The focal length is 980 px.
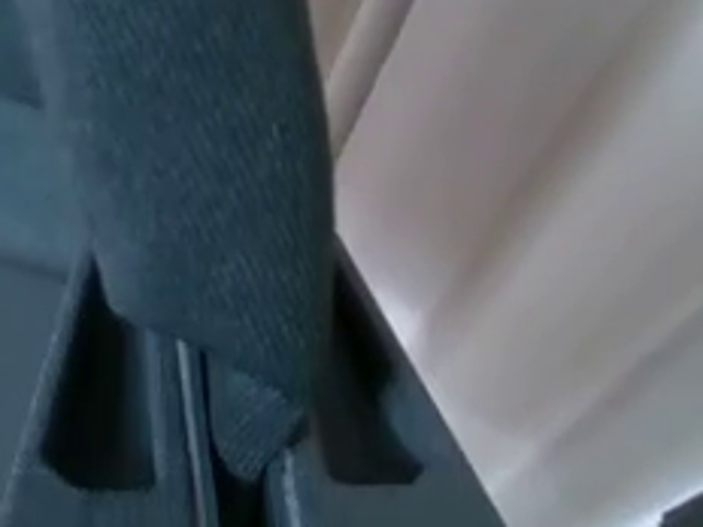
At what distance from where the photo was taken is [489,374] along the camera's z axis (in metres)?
0.93

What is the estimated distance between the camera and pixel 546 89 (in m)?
0.72

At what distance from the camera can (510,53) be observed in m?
0.74

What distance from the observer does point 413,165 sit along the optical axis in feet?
2.90

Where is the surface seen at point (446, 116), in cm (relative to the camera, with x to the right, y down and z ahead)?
(7.3, -12.0, 82.4)

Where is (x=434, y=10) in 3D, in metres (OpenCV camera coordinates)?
(0.061, -0.196, 0.780)

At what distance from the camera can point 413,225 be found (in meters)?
0.93

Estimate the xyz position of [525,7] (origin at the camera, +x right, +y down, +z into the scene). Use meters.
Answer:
(0.115, -0.177, 0.708)

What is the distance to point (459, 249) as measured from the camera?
881mm

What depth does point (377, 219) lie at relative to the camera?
3.203 ft

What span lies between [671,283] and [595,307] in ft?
0.25

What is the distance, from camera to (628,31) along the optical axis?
0.65m

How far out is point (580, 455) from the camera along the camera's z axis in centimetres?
86.6
